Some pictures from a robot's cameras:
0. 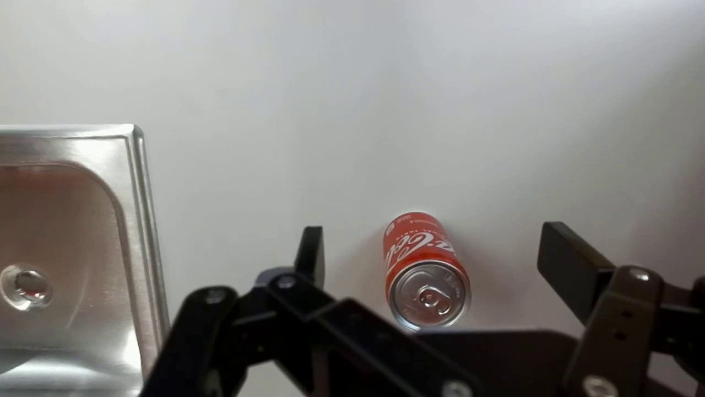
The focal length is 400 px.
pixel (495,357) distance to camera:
8.6 centimeters.
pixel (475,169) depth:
34.8 centimeters.
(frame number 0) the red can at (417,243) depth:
28.5 centimeters.
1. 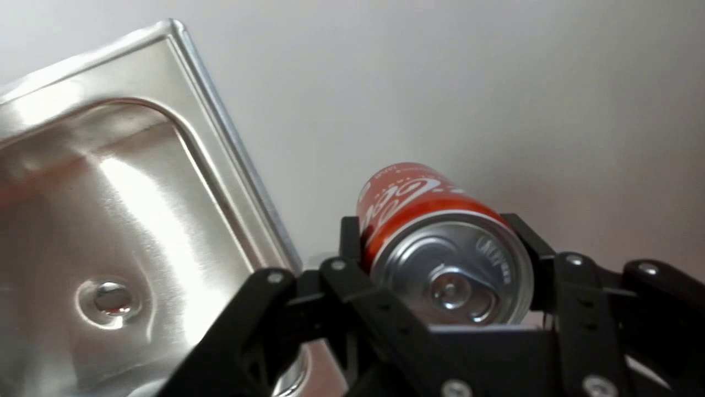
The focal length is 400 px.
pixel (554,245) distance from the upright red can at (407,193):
26.8 centimeters.
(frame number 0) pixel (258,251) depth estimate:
37.1 centimeters.
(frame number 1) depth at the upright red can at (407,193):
16.0 centimeters.
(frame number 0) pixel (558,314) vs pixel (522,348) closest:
Pixel (522,348).
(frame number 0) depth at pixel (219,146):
34.6 centimeters.
